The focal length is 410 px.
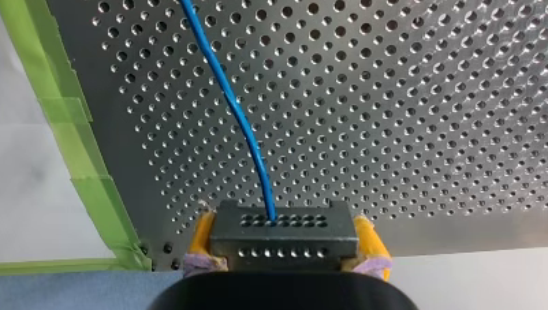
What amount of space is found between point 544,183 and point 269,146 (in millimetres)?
271

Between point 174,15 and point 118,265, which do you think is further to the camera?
point 118,265

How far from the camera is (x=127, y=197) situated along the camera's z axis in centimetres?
42.6

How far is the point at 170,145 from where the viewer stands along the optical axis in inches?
15.20

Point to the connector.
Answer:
(282,228)

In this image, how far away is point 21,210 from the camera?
1.468 feet

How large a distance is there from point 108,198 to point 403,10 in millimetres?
331

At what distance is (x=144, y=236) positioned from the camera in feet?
1.516

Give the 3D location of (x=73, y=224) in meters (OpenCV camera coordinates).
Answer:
(-0.221, 0.077, 0.455)

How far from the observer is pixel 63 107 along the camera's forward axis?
1.203 ft

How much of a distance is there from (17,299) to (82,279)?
93 mm

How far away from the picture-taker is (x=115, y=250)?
1.566 feet

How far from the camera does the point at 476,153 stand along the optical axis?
0.378 m

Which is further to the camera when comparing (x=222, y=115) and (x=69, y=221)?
(x=69, y=221)

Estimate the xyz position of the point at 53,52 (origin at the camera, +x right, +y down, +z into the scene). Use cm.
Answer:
(-17.7, -8.2, 33.7)

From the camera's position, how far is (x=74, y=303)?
0.607 metres

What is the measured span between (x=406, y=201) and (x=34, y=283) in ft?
1.722

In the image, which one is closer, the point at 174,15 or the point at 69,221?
the point at 174,15
